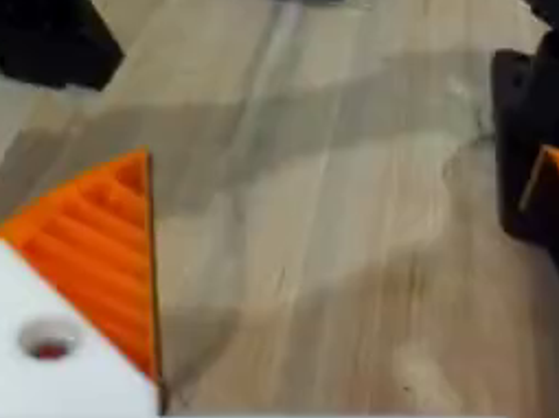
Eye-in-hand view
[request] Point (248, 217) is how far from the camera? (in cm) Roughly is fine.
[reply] 42
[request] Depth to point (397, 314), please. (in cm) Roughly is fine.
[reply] 39
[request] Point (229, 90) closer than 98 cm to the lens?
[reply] yes
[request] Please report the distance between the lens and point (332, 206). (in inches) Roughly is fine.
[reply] 17
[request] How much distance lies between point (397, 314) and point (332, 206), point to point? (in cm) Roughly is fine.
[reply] 7
